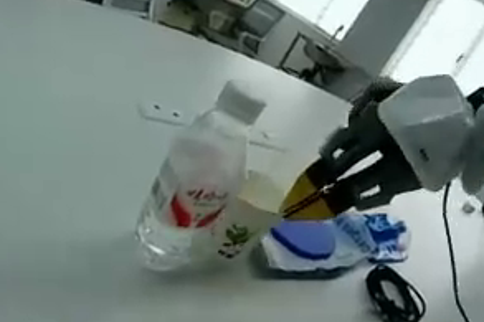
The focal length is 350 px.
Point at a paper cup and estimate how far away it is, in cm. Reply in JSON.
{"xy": [250, 215], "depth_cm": 30.5}
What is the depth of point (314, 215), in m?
0.310
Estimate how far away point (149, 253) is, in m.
0.290
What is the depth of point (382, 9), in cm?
283.9
